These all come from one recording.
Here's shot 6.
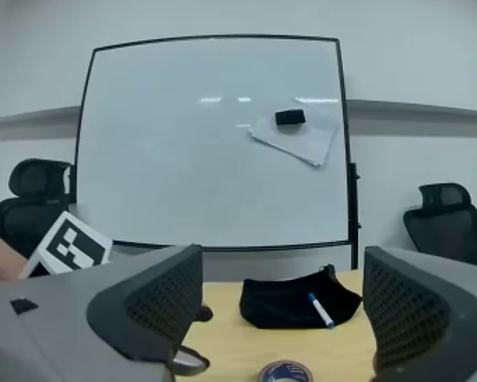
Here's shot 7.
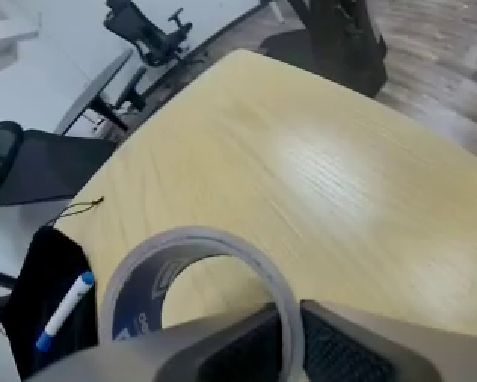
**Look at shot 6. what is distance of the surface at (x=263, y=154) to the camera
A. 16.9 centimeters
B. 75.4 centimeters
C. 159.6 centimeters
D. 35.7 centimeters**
B. 75.4 centimeters

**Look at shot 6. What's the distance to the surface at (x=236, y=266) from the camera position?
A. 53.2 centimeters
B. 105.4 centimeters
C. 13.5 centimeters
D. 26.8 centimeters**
B. 105.4 centimeters

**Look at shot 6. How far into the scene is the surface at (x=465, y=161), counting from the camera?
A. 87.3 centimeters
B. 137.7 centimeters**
A. 87.3 centimeters

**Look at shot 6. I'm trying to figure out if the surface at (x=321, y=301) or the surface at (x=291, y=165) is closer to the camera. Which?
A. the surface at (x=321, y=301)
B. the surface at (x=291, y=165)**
A. the surface at (x=321, y=301)

